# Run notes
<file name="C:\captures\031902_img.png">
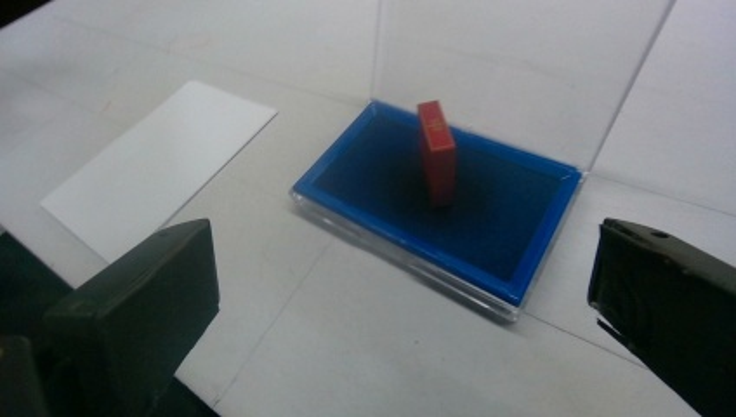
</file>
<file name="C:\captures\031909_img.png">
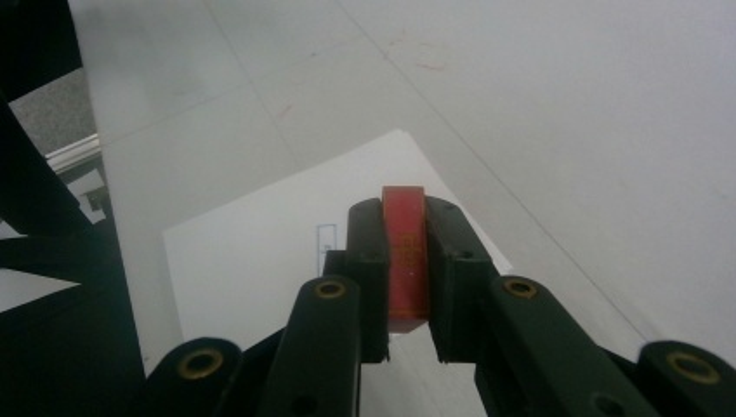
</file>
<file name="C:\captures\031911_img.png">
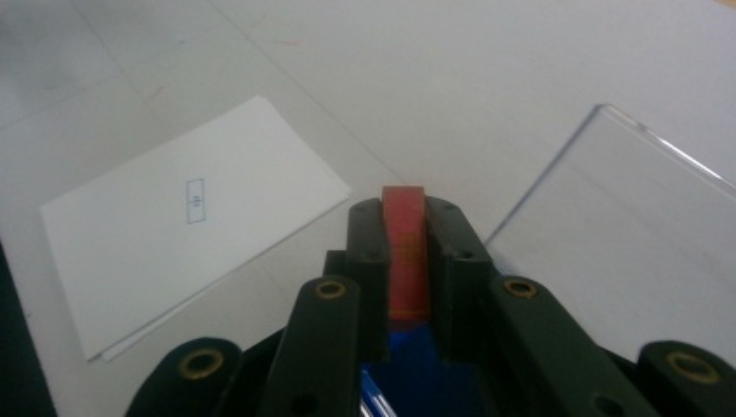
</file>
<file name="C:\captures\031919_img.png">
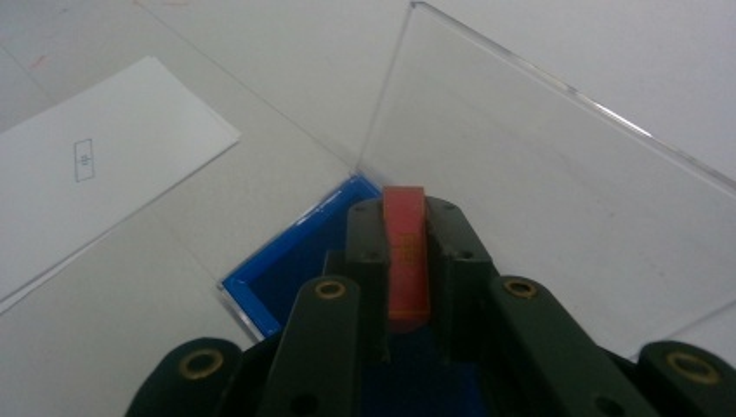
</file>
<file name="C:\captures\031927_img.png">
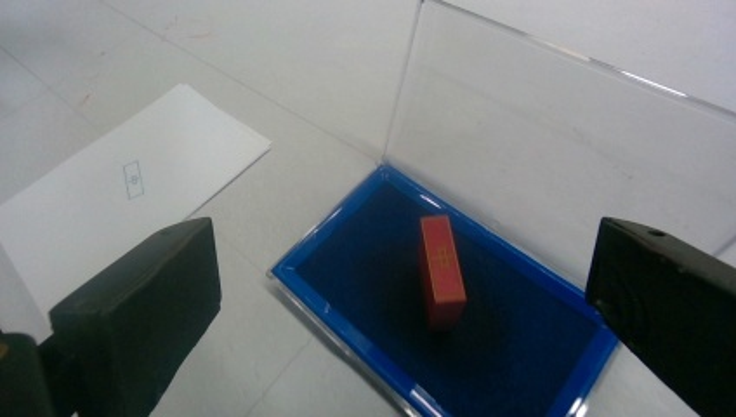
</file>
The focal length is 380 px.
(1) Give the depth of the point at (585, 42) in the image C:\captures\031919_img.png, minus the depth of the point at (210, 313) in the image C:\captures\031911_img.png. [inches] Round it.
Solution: 3
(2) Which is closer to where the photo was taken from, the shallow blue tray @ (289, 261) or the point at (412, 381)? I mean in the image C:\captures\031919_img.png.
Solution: point at (412, 381)
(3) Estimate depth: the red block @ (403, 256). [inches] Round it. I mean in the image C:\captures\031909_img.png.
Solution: 4
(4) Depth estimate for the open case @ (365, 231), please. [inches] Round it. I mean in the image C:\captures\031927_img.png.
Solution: 7
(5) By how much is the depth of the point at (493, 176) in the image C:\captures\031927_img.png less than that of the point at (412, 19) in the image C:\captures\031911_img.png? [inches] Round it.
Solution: 3
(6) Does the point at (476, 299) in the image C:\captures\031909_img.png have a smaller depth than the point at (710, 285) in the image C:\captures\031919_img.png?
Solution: yes
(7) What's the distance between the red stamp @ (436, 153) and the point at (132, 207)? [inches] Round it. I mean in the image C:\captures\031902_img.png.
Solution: 8
